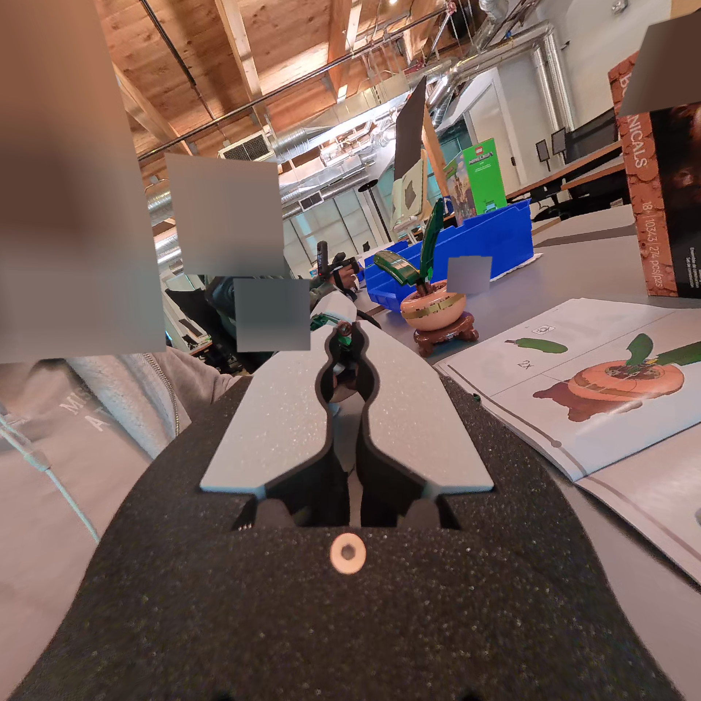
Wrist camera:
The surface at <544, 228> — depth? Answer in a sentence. The surface at <544, 228> lies at roughly 749 millimeters from the camera.
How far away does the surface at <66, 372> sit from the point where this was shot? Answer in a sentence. Relative to the camera, the surface at <66, 372> sits at a depth of 227 millimeters.
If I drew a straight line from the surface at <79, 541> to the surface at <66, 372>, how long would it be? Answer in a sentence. Taking depth into account, the surface at <79, 541> and the surface at <66, 372> are 130 millimeters apart.
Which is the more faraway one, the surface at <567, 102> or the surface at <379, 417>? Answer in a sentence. Comparing the surface at <567, 102> with the surface at <379, 417>, the object at greater depth is the surface at <567, 102>.
